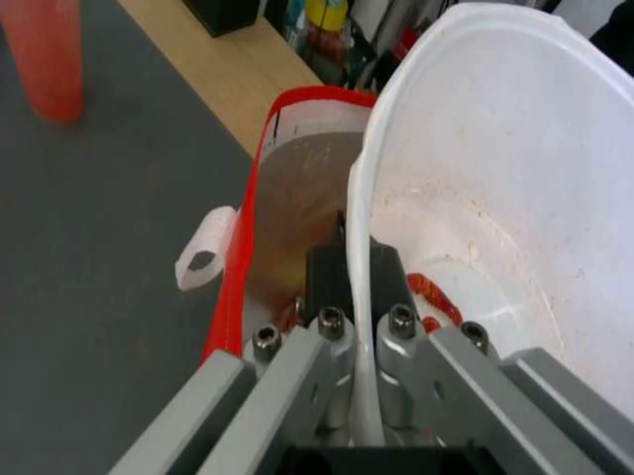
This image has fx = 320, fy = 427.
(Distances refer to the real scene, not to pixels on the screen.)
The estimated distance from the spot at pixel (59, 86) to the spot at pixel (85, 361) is 9.7 in.
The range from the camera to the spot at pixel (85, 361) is 13.0 in.
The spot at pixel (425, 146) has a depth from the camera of 7.2 in.
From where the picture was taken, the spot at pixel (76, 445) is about 11.9 in away.
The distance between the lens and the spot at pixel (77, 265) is 14.2 in.
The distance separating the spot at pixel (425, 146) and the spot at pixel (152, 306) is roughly 13.3 in.
